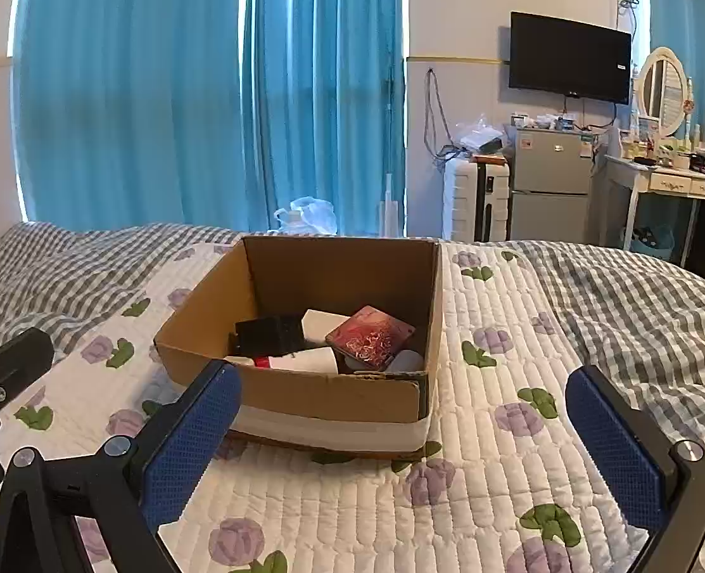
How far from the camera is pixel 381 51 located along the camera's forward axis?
187.8 centimetres

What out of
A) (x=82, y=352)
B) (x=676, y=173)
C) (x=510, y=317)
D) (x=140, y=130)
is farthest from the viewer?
(x=676, y=173)

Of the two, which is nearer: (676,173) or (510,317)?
(510,317)

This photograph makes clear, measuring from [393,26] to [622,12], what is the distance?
1.343 metres

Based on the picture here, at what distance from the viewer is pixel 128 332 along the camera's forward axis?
0.404 metres

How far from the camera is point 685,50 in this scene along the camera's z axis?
50.50 inches

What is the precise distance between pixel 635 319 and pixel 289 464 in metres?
0.406

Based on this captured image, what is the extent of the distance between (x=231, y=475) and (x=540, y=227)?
176.6 cm

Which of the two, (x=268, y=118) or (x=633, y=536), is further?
(x=268, y=118)

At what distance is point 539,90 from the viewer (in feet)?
5.586

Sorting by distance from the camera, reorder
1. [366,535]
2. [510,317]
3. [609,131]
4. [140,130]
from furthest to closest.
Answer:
[609,131] → [140,130] → [510,317] → [366,535]

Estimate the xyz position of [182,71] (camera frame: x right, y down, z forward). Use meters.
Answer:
(-0.769, -0.891, 1.392)

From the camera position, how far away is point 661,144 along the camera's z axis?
4.850ft

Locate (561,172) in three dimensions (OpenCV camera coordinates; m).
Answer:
(0.956, -0.520, 1.560)

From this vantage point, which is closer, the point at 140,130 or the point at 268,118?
the point at 140,130

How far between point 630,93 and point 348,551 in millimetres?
2325

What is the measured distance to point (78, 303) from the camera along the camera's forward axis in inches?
16.55

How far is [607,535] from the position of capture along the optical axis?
175 millimetres

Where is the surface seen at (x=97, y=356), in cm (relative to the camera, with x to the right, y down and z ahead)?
(-27.7, 8.1, 35.3)

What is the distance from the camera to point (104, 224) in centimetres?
115.8

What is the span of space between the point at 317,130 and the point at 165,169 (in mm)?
1001

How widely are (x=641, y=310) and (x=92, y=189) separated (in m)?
1.460

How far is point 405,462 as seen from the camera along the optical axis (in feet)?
0.988
